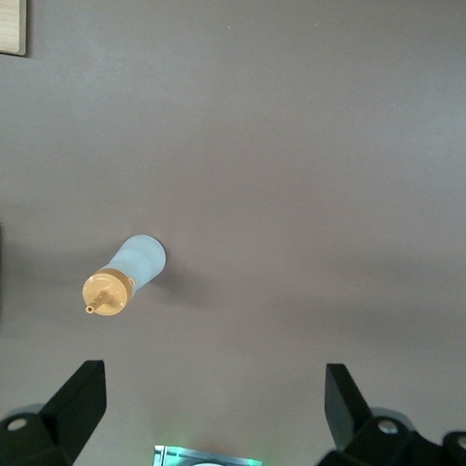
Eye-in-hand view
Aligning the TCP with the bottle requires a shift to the left.
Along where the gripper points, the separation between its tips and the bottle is 339 mm.
